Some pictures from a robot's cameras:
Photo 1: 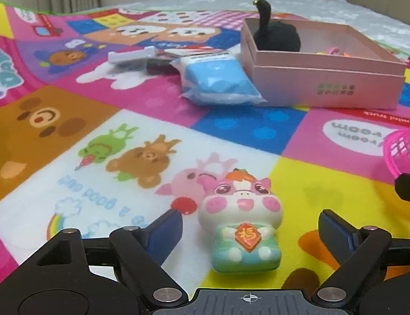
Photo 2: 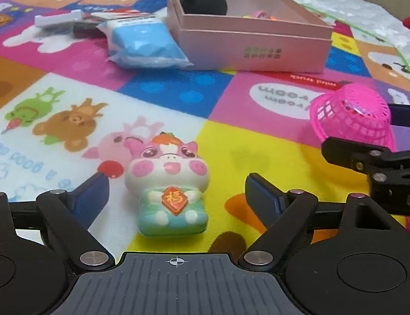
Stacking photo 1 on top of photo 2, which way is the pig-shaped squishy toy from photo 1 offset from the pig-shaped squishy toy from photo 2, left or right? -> Right.
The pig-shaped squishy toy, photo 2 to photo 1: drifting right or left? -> Right.
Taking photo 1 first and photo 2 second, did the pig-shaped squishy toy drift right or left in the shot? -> Left.
